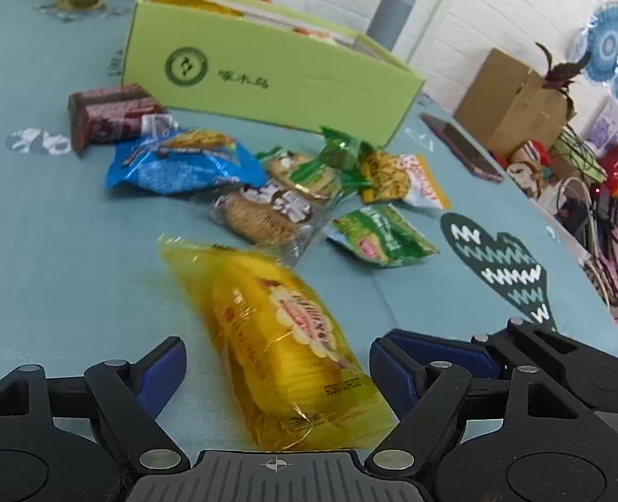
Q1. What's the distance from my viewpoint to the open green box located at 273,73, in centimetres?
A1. 31 cm from the camera.

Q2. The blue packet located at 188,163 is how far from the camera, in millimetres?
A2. The blue packet located at 188,163 sits about 218 mm away.

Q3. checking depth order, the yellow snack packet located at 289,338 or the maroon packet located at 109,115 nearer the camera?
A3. That's the yellow snack packet.

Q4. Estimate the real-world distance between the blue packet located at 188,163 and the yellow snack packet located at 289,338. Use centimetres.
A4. Looks like 14 cm.

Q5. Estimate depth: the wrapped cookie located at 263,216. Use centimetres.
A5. I'd estimate 22 cm.

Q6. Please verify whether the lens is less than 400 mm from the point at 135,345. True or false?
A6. true

